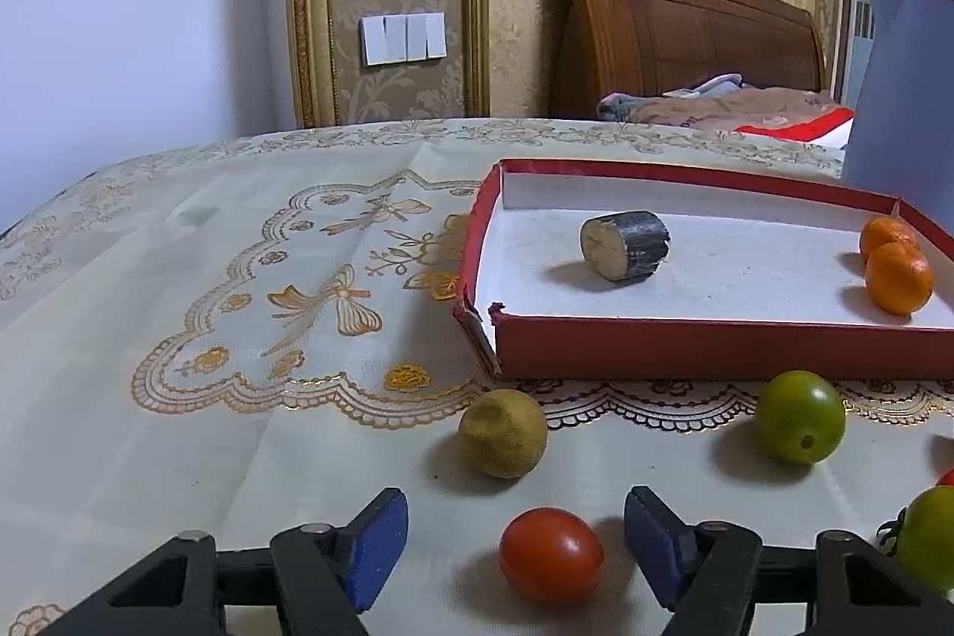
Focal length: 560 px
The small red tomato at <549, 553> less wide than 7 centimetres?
Yes.

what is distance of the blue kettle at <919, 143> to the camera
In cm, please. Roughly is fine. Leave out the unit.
37

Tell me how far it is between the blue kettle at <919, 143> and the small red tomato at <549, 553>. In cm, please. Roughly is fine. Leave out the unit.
48

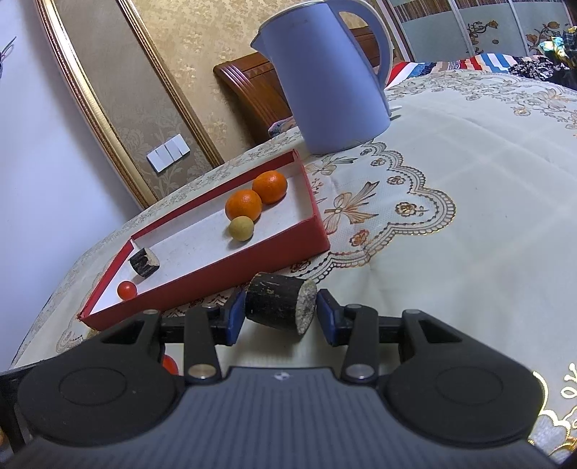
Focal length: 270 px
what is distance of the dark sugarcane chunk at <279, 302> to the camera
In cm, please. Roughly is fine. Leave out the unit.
12

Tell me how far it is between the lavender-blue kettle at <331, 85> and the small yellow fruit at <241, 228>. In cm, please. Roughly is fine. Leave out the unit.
24

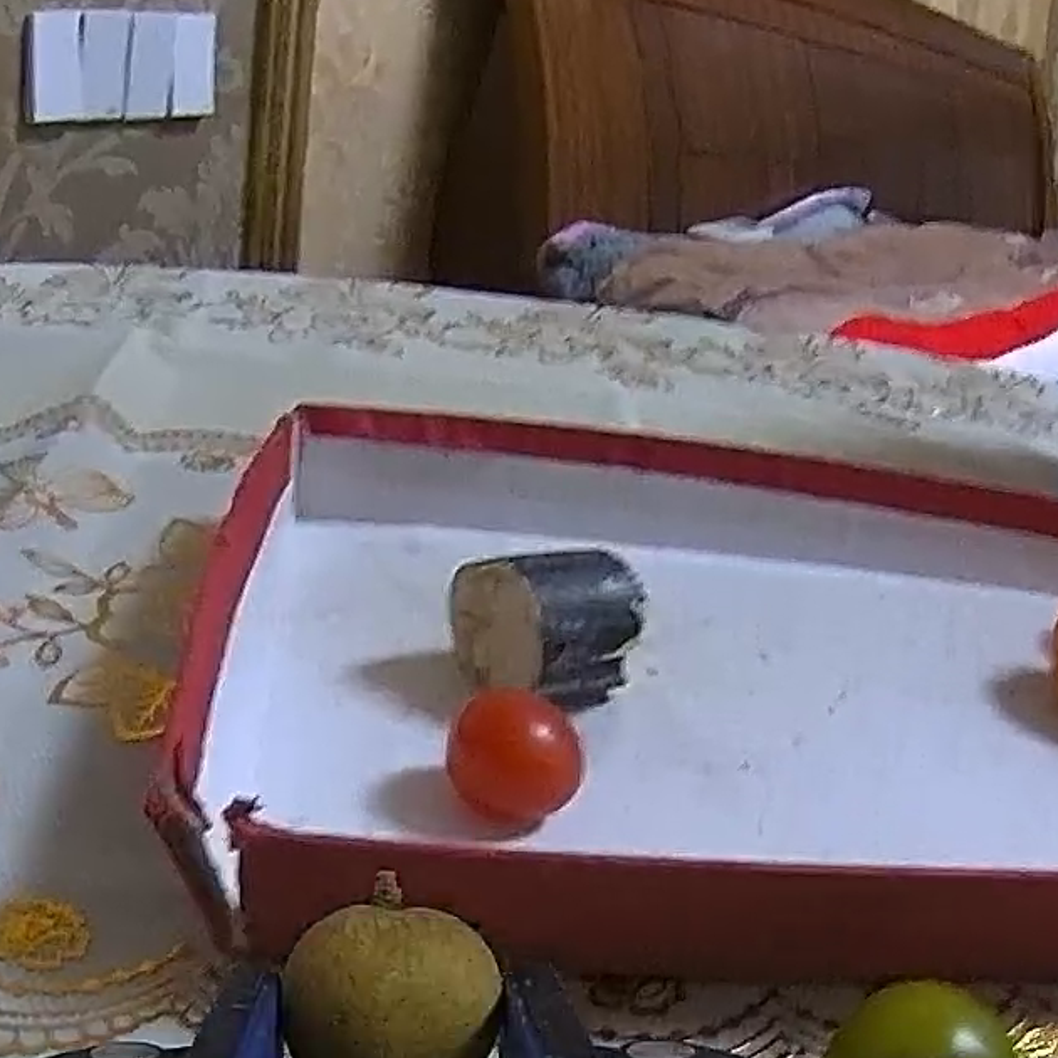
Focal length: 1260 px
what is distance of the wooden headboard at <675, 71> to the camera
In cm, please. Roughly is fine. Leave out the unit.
132

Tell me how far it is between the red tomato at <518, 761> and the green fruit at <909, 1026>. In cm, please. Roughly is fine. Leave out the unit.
10

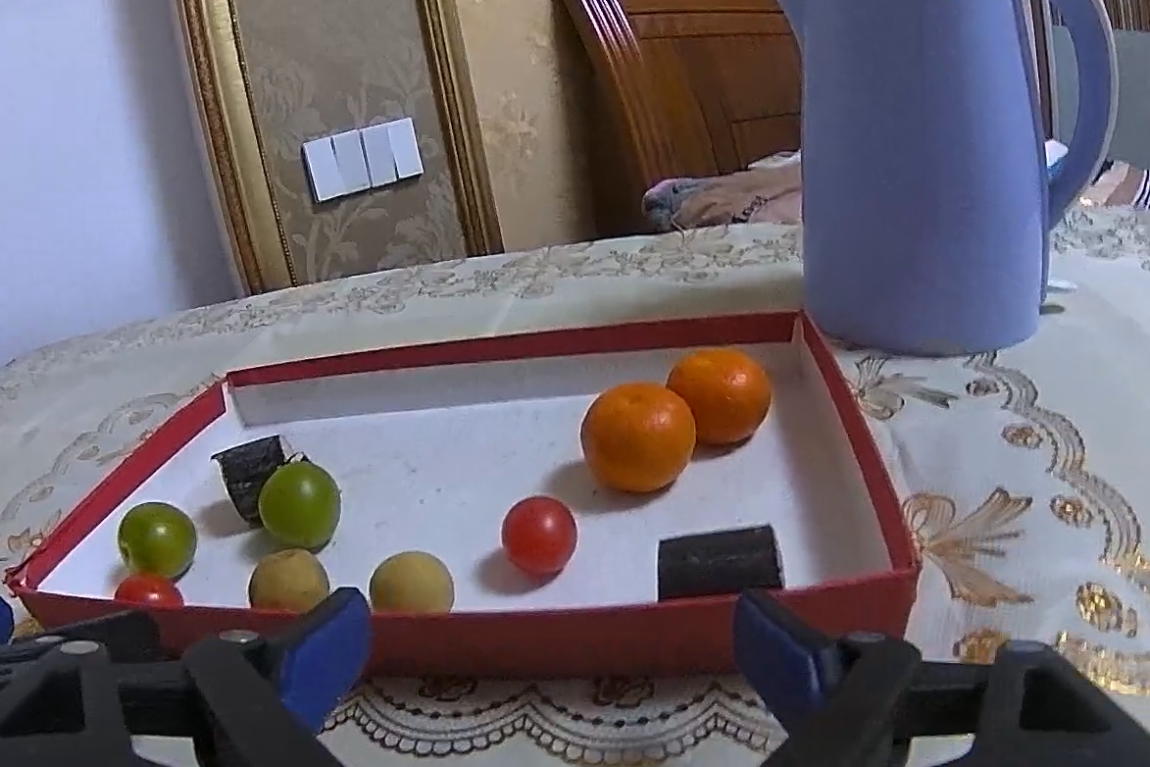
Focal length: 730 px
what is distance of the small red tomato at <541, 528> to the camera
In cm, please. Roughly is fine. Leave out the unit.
24

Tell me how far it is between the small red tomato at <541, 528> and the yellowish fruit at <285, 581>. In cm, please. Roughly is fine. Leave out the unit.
9

